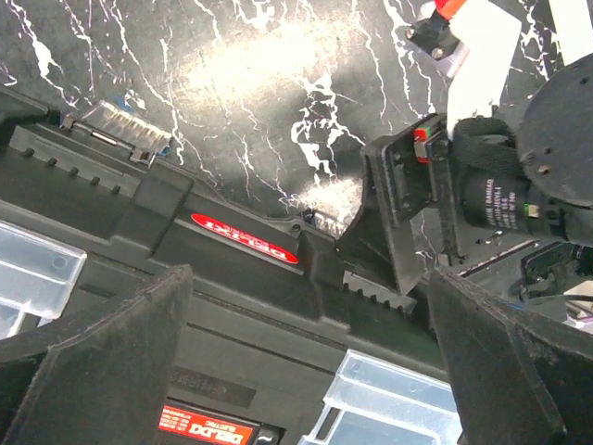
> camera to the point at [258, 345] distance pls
22.3 centimetres
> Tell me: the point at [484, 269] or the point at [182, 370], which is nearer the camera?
The point at [182, 370]
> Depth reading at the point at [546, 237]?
21.0 centimetres
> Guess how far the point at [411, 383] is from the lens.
24.7 centimetres
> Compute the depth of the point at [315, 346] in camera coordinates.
22.9 centimetres
